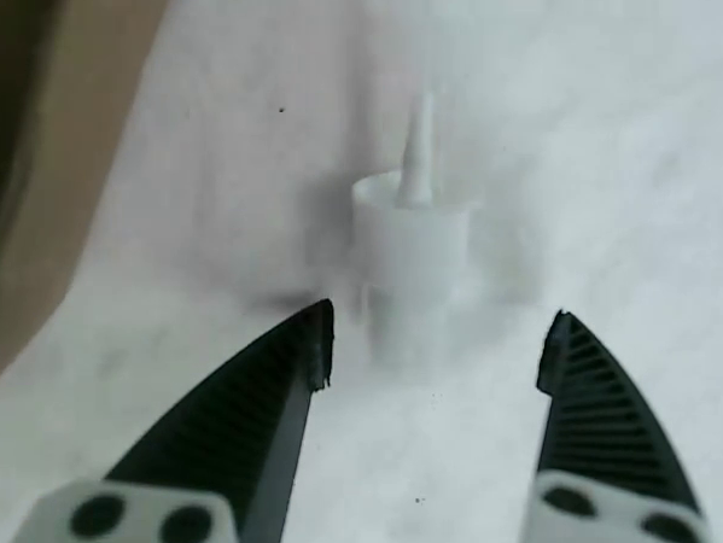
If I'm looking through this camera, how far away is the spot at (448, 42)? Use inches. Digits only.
4.1
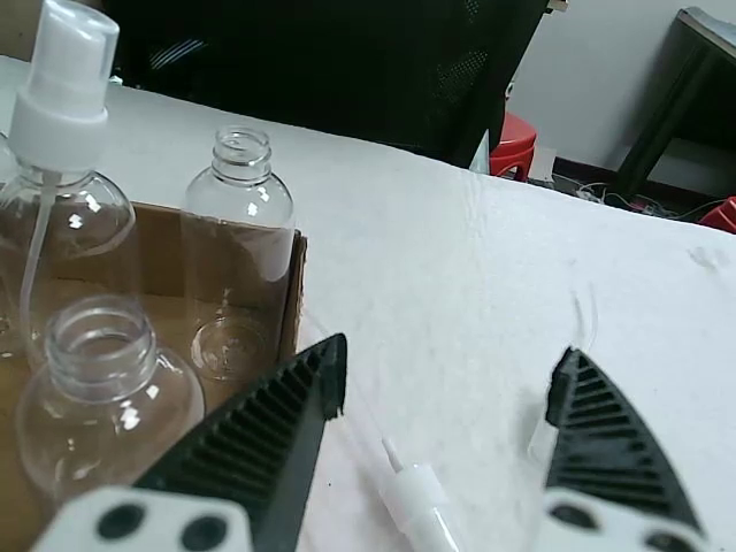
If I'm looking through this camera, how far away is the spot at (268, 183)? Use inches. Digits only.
7.0
